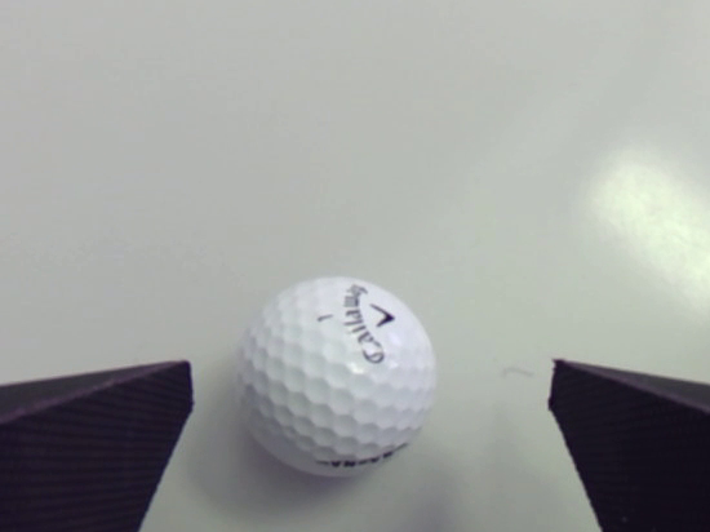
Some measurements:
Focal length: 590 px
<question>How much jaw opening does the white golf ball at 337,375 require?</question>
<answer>~0.040 m</answer>
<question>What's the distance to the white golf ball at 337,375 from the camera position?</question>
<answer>~0.106 m</answer>
